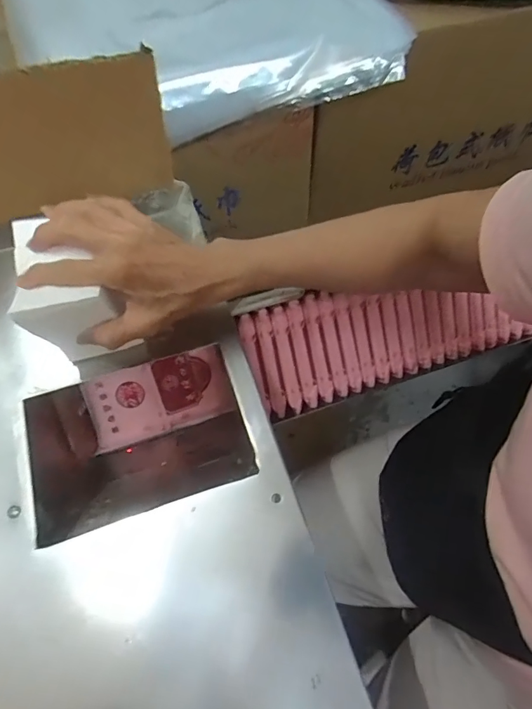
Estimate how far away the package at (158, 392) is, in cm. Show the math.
Edges: (90, 417), (228, 377)
True size ≈ 16.6 cm
Size in pixels = √((228 - 90)² + (417 - 377)²) = 144 px
Focal length ≈ 450 px
Depth = focal length · true size / size in pixels = 450 · 16.6 / 144 = 51.9 cm
